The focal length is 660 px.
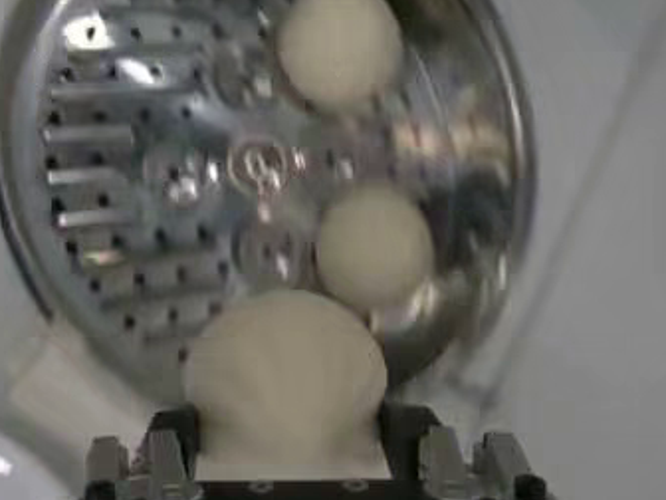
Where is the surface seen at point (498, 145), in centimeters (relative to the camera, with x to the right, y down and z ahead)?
(9.6, -6.1, 40.2)

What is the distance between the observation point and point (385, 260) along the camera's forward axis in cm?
37.9

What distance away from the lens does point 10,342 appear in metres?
0.450

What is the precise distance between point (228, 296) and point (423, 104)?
0.179 m

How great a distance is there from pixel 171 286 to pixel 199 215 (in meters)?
0.044

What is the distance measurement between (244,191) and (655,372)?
311 millimetres

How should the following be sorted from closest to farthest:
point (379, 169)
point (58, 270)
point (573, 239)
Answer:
point (58, 270) → point (379, 169) → point (573, 239)

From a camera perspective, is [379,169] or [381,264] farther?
[379,169]

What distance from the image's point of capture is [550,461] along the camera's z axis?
64.7 centimetres

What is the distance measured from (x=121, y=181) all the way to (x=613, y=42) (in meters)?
0.536

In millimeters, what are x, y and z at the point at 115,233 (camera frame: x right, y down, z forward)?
(-119, -9, 350)

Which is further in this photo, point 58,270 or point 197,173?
point 197,173

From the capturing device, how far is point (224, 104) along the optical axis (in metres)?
0.384

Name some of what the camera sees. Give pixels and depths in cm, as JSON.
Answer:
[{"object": "tray", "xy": [119, 191], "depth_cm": 35.2}]

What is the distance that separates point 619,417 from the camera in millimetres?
678

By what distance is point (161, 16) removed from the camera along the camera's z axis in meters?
0.368

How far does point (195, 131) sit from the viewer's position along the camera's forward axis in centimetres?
37.5

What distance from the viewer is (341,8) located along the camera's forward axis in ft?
1.253
